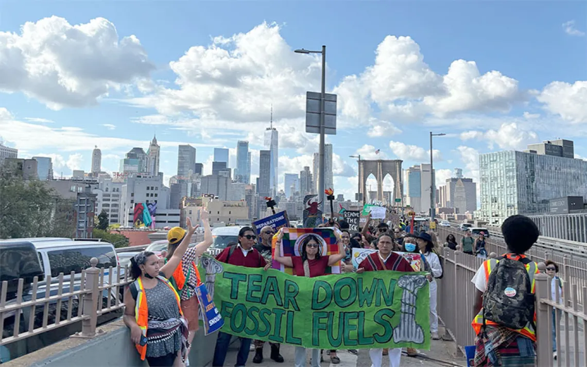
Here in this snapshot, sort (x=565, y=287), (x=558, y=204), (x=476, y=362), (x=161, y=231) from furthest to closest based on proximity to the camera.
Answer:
(x=161, y=231), (x=558, y=204), (x=476, y=362), (x=565, y=287)

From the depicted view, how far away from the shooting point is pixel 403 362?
21.2 ft

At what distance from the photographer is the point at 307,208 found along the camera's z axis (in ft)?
35.8

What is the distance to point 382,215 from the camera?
16.8 m

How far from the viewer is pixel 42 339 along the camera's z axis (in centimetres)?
511

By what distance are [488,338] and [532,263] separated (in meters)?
0.73

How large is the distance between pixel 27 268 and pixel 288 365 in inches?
178

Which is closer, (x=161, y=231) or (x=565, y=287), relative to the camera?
(x=565, y=287)

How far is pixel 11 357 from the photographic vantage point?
4.35 m

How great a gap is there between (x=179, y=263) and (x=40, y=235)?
133 ft

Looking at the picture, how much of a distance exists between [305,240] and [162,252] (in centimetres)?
188

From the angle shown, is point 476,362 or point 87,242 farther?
point 87,242

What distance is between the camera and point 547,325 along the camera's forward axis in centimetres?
361

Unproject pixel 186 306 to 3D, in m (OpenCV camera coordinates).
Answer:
(-1.24, 1.43, 5.21)

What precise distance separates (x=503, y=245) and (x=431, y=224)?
1003 cm

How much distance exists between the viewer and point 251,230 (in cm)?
607

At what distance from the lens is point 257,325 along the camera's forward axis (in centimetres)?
581

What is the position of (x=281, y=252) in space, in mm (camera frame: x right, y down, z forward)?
(-160, 955, 6211)

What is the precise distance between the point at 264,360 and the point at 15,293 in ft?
12.4

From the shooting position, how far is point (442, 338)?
302 inches

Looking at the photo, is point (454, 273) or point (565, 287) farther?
point (454, 273)

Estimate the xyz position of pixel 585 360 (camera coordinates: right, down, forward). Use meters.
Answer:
(2.09, 1.27, 3.21)

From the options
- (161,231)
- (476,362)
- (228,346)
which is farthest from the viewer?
(161,231)
